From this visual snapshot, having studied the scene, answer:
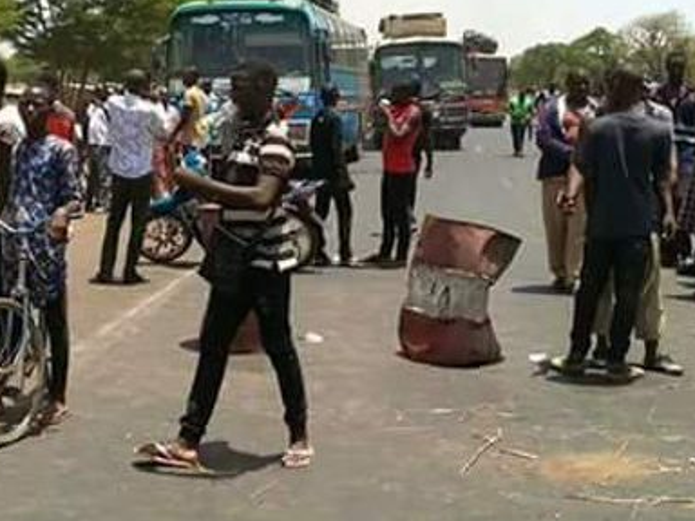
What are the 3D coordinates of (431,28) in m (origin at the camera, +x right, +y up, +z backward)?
(2.45, 6.81, -42.15)

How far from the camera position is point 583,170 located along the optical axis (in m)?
8.93

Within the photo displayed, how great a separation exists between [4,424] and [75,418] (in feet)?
1.47

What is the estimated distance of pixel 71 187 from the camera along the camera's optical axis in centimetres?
728

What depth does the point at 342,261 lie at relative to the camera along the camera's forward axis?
14.2m

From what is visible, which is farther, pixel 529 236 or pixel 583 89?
pixel 529 236

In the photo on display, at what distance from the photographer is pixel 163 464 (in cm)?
649

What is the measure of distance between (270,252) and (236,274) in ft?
0.62

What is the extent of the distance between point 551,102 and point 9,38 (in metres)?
43.9

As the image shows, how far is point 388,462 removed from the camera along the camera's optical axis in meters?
6.77

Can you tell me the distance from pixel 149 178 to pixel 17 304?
5858 millimetres

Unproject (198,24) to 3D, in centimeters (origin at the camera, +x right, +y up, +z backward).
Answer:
(-251, 398, -2396)

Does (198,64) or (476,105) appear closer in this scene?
(198,64)

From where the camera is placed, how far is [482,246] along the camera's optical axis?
914 cm

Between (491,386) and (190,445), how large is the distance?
2.55 m

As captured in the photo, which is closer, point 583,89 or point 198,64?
point 583,89

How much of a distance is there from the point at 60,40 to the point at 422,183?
112ft

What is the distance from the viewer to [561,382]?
8.70 meters

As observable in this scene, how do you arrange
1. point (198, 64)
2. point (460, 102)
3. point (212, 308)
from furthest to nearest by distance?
point (460, 102), point (198, 64), point (212, 308)

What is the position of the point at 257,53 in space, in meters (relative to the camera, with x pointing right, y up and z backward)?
(-1.51, 3.50, -24.08)

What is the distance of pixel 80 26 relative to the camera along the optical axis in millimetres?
56005

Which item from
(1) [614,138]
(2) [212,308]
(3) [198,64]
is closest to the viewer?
(2) [212,308]

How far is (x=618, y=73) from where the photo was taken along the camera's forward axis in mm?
9026
